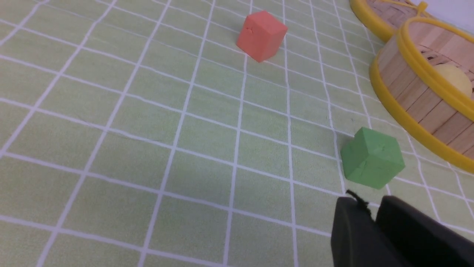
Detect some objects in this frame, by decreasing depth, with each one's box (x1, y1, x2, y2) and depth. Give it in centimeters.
1. round basket: [350, 0, 432, 42], 54.8 cm
2. round basket: [370, 17, 474, 172], 37.8 cm
3. beige round object: [434, 64, 473, 98], 37.0 cm
4. red cube: [236, 10, 288, 62], 34.7 cm
5. green cube: [341, 127, 405, 189], 27.2 cm

